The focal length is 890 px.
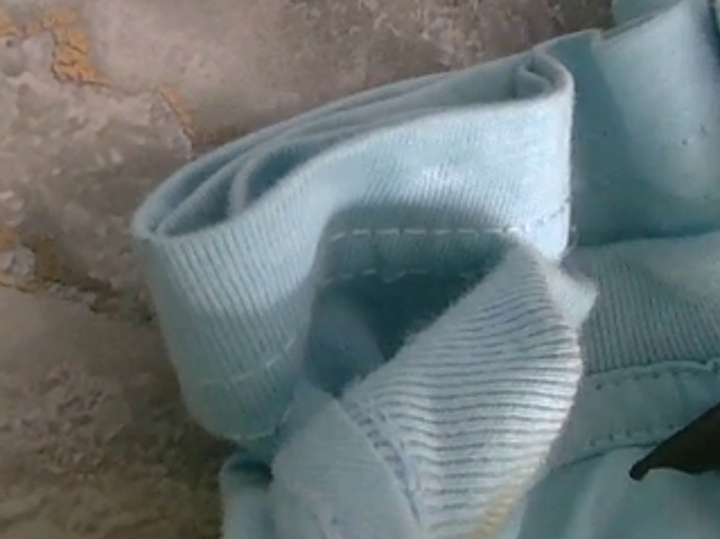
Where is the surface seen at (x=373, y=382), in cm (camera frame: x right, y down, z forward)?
(0.1, 0.9, 7.0)

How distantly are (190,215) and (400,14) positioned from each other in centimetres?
4.1

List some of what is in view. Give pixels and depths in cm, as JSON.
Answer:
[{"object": "ribbed collar fabric", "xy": [364, 479], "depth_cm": 6.3}]

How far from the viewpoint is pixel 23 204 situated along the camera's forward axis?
0.076 metres

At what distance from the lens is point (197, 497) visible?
0.292 feet

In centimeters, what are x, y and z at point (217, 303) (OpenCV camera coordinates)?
(-1.1, 0.3, 7.0)

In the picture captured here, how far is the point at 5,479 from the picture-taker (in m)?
0.077

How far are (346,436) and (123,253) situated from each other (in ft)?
0.099

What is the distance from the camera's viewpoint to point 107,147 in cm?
8.1

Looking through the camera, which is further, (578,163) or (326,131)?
(578,163)

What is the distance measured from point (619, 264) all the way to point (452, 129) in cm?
3.4

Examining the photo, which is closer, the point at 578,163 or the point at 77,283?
the point at 77,283

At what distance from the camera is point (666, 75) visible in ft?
0.323

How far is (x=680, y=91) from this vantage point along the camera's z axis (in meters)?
0.099

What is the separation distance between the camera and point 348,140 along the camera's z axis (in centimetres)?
7.6

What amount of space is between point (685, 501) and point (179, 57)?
0.239 ft

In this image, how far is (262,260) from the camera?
70 mm

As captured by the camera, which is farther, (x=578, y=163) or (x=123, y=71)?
(x=578, y=163)
